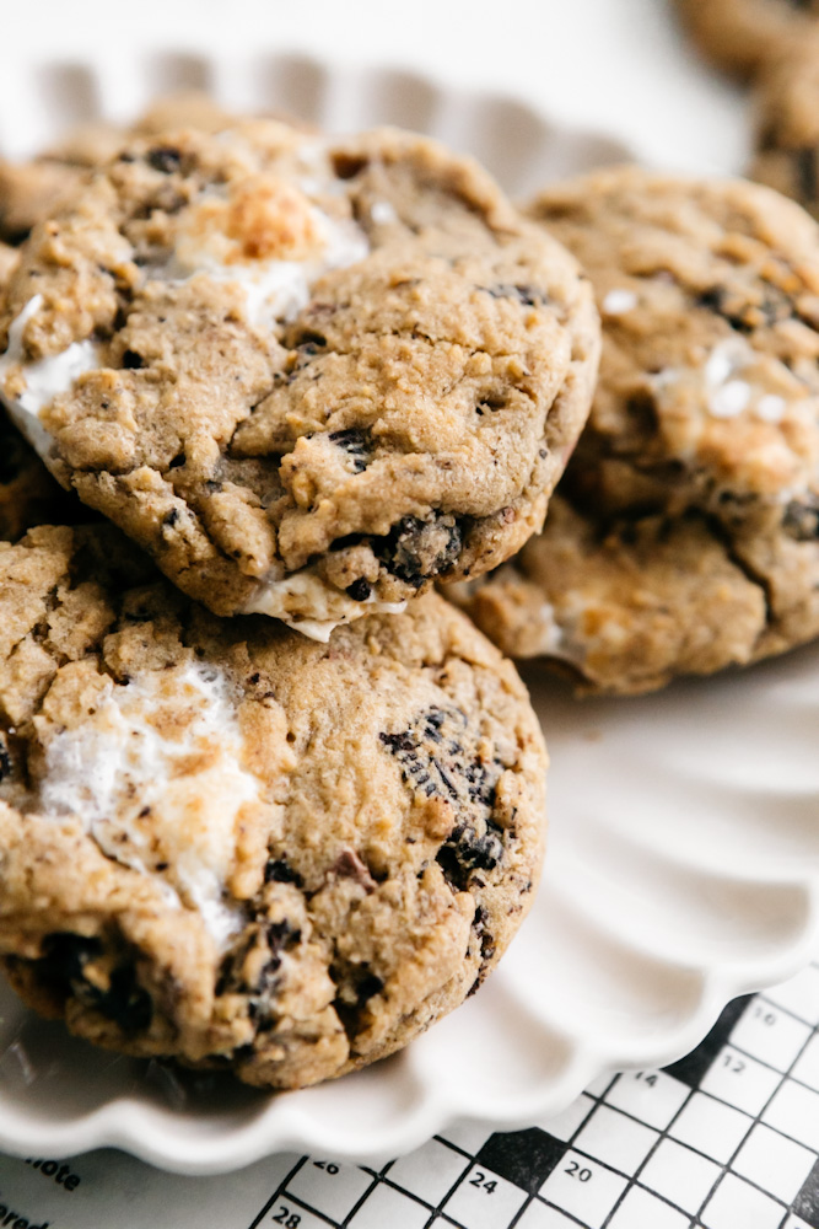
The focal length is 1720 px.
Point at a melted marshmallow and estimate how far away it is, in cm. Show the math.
Position in the image: (165, 779)
Opposite edges: (120, 686), (224, 944)
Apparent size = √((224 - 120)² + (944 - 686)²) = 278 px
Actual size ≈ 3.8 cm
Depth = focal length × actual size / apparent size = 1720 × 3.8 / 278 = 23.5 cm
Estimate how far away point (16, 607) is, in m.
0.247
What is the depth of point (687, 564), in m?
0.295
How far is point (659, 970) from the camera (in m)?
0.264
